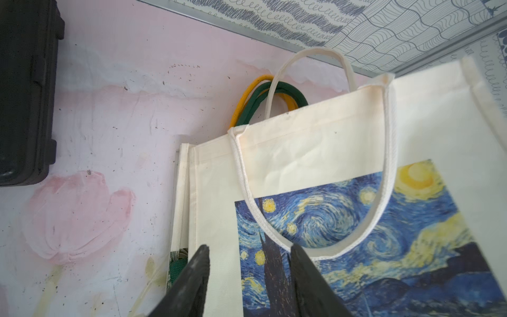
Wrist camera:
What is the separation between the fingertips and the green strap at (286, 88)?
A) 20.3 cm
B) 12.2 cm
C) 7.4 cm
D) 33.8 cm

D) 33.8 cm

Which one are the fingertips closer to: the cream bag at (402, 233) or the canvas bag at (319, 145)?
A) the cream bag
B) the canvas bag

B) the canvas bag

